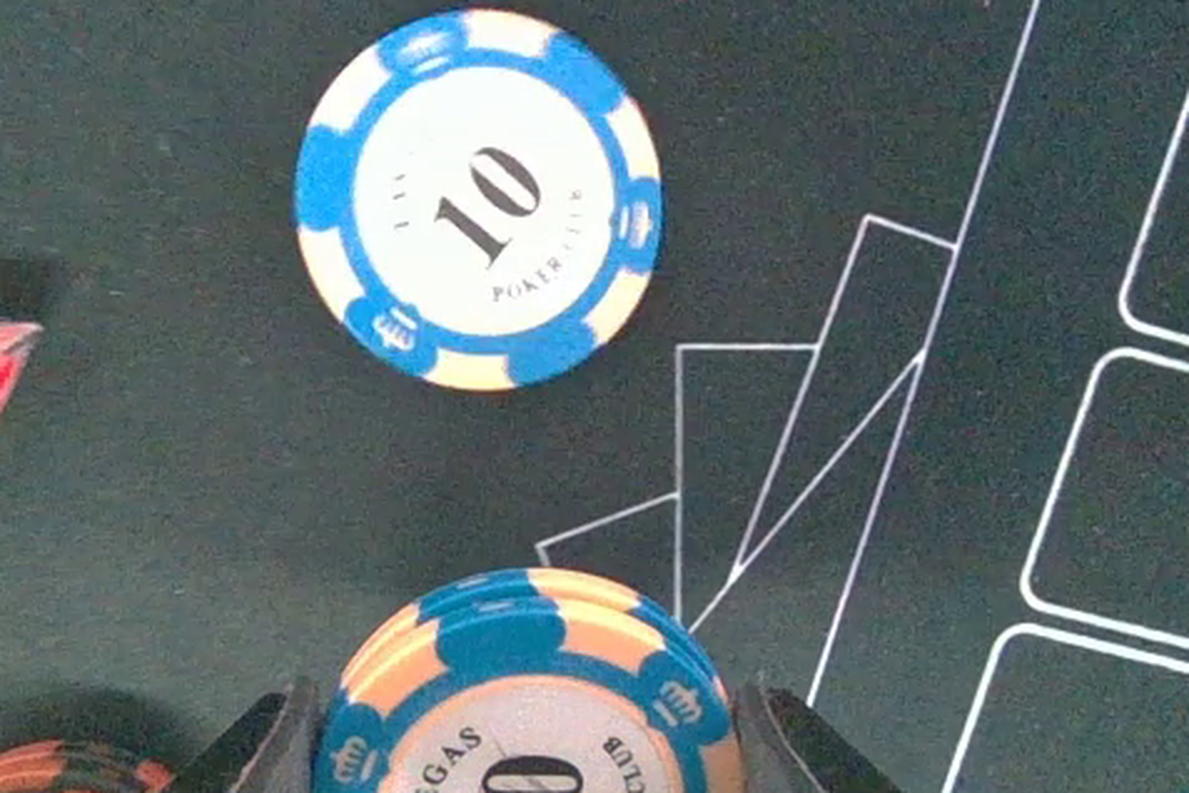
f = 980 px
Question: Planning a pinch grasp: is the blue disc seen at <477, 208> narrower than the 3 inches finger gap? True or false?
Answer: True.

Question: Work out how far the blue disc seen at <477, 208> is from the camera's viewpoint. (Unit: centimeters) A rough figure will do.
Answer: 10 centimeters.

